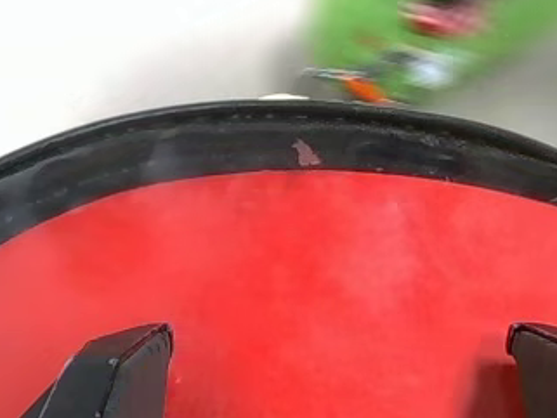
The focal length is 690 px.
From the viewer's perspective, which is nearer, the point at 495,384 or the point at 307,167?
the point at 495,384

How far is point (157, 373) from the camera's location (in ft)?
0.332

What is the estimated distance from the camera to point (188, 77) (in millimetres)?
193

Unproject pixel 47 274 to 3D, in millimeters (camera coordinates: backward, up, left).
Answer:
(-128, -12, 43)

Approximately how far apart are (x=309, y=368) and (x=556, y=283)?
0.047 m

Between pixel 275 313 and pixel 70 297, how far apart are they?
0.038 metres

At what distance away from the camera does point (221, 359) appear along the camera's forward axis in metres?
0.113

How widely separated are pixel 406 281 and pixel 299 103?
46mm

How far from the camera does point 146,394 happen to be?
0.300 feet

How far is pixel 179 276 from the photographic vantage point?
4.98 inches

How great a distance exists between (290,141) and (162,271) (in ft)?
0.124

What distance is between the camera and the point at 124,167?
142mm

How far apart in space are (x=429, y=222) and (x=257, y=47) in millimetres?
92

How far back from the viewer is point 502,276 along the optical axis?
0.399 feet

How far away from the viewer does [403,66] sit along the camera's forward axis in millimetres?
168

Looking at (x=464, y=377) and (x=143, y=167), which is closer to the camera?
(x=464, y=377)

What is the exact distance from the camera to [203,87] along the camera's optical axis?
0.189m

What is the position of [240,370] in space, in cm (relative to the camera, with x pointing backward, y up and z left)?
(-11.1, -2.7, 0.6)

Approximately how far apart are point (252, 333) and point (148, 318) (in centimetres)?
1.9

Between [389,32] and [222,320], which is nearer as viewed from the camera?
[222,320]

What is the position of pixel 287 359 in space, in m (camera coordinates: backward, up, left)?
(-0.112, -0.025, -0.001)
